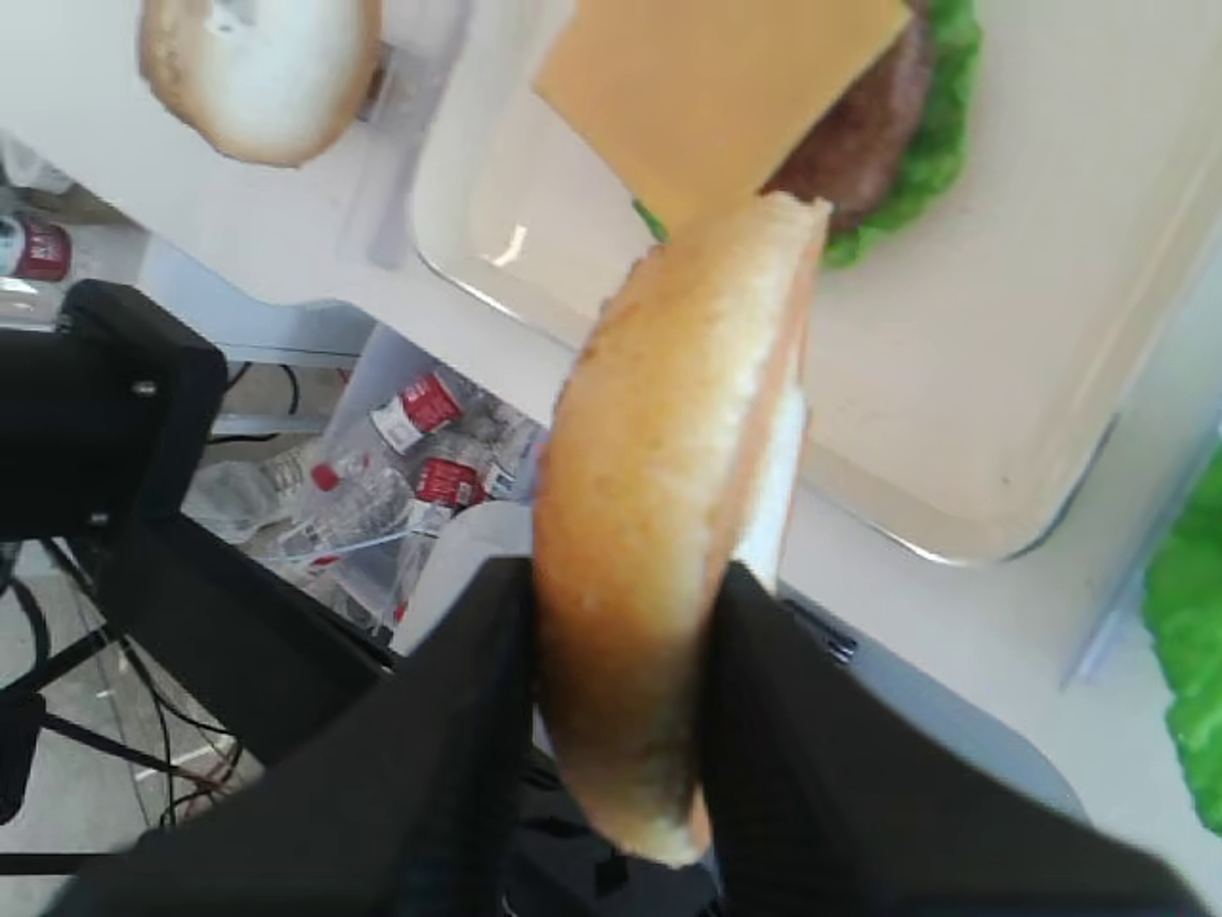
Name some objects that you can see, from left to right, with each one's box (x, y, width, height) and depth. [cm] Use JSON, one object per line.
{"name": "plastic bottle", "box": [0, 212, 145, 80], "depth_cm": 102.3}
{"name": "plastic bottle", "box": [183, 441, 130, 103], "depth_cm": 145.6}
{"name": "plastic bottle", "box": [281, 462, 131, 96], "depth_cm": 117.5}
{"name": "clear plastic bin", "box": [298, 327, 239, 303], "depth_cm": 120.5}
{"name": "plastic bottle", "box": [409, 432, 84, 105], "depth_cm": 111.8}
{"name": "beige tray", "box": [411, 0, 811, 562], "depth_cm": 29.0}
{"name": "plastic bottle", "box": [487, 403, 61, 99], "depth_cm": 110.9}
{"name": "yellow cheese slice", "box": [537, 0, 372, 229], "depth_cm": 28.0}
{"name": "green lettuce leaf", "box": [636, 0, 347, 267], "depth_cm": 27.6}
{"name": "brown burger patty", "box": [766, 0, 170, 231], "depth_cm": 26.8}

